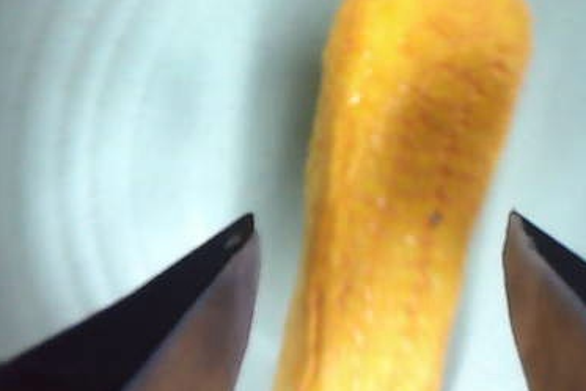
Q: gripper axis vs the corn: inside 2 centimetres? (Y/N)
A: Y.
